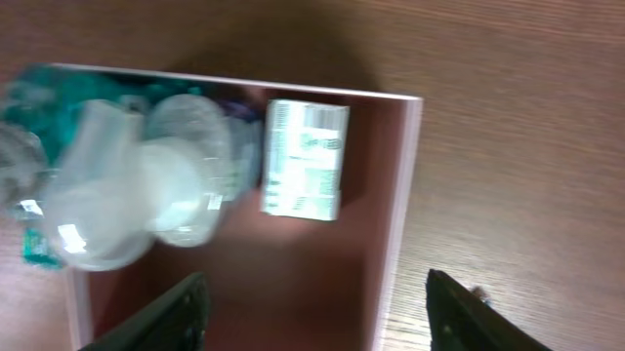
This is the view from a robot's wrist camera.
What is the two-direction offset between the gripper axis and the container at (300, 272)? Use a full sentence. To line the gripper up with the container at (300, 272) in its own frame, it should move 0.4 inches left and 4.9 inches down.
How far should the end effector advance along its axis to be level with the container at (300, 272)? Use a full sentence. The remaining forward travel before the fingers are even with the container at (300, 272) is 5.8 inches.
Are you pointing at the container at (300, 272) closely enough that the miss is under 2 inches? No.
